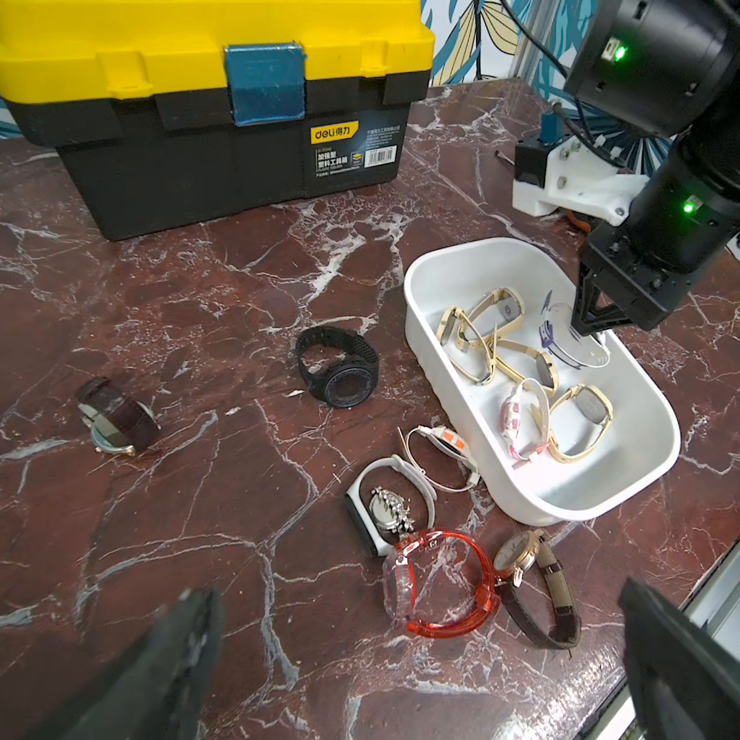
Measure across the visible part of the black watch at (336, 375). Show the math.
Physical size ≈ 7.2 cm
Edges: (336, 327), (336, 407)
Size in pixels = 407 − 327 = 80 px
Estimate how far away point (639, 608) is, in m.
0.087
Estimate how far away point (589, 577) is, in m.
0.320
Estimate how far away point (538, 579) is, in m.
0.312
